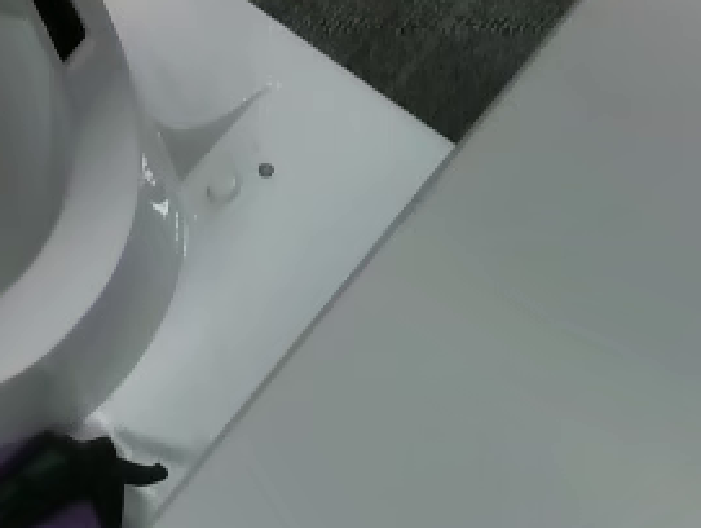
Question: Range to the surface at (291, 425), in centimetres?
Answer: 21.7 centimetres.

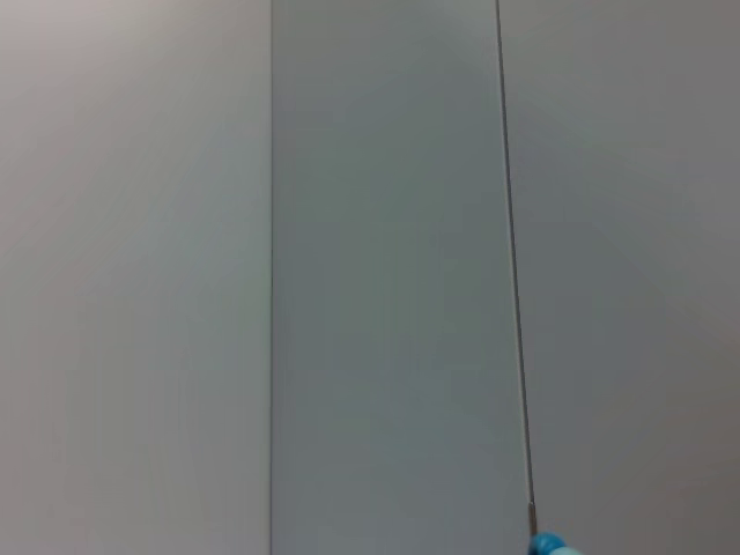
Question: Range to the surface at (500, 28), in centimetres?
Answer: 58.5 centimetres.

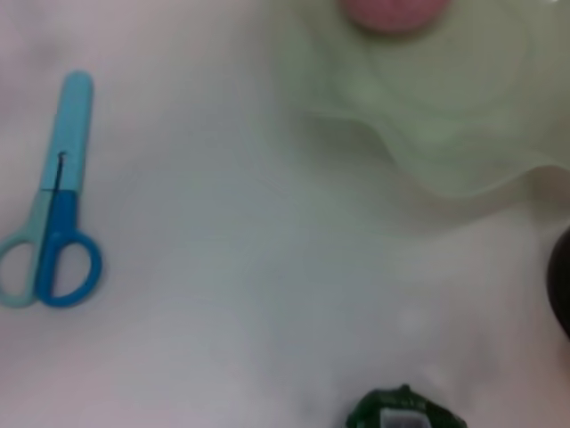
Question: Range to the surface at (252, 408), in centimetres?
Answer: 23.1 centimetres.

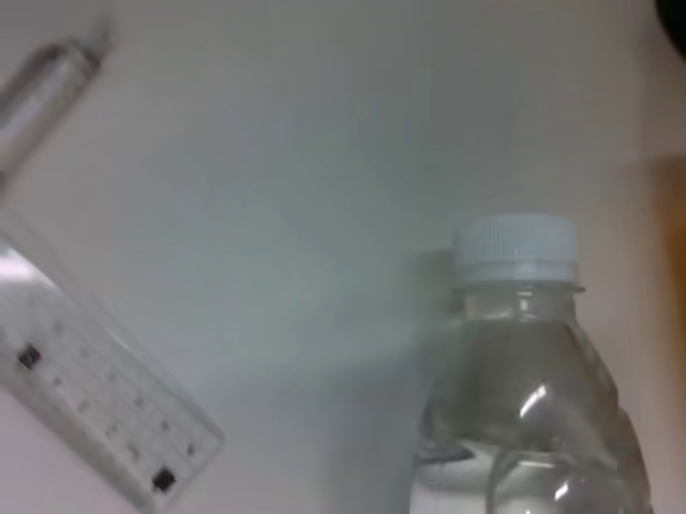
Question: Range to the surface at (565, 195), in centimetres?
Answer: 21.6 centimetres.

